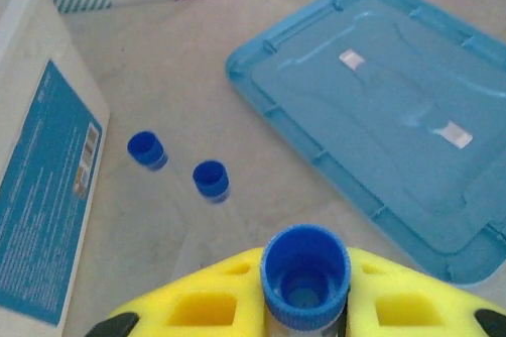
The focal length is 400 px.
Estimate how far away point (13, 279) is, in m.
0.248
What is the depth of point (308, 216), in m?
0.341
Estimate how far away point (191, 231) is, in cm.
34.2
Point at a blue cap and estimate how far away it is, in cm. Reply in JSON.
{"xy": [306, 260], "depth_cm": 7.9}
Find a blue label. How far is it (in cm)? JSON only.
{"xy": [31, 234], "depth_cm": 27.0}
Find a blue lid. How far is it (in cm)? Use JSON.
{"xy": [450, 136], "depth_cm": 36.9}
